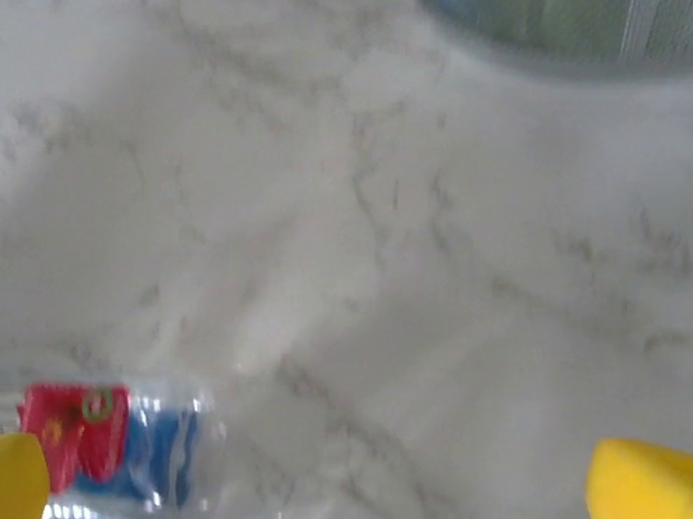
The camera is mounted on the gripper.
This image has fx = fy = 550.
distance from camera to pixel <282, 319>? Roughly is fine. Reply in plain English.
It's roughly 247 millimeters from the lens.
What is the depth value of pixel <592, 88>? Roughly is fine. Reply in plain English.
236 millimeters from the camera.
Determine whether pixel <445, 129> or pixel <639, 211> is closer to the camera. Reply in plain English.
It's pixel <639, 211>.
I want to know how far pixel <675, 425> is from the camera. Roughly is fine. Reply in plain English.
It's roughly 189 millimeters from the lens.
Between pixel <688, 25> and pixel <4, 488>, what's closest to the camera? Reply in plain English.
Pixel <4, 488> is the nearer one.
